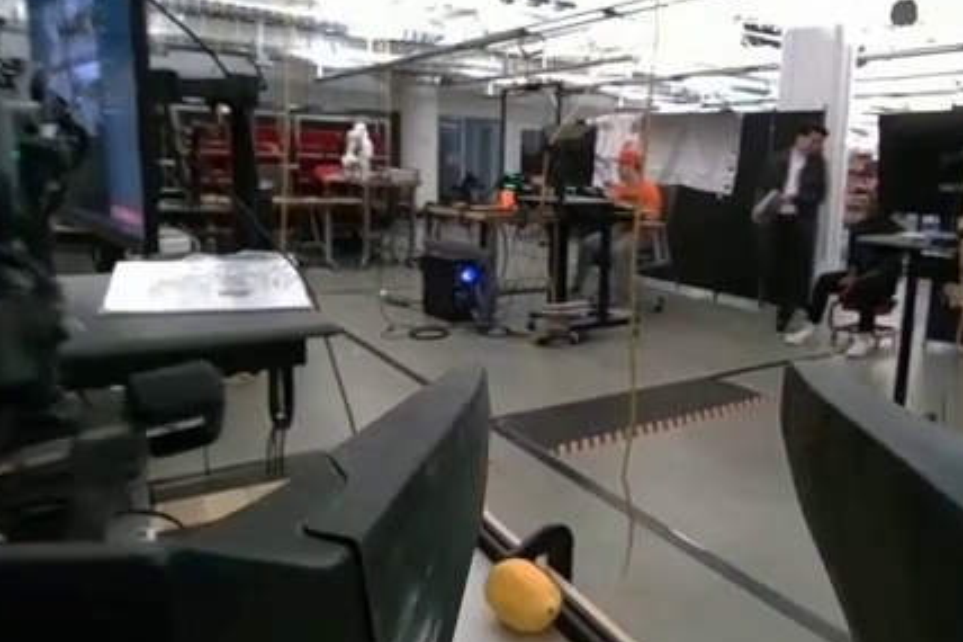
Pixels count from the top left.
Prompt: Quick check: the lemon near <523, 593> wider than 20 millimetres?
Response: Yes.

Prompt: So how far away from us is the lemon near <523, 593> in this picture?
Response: The lemon near <523, 593> appears at a camera distance of 53.5 centimetres.

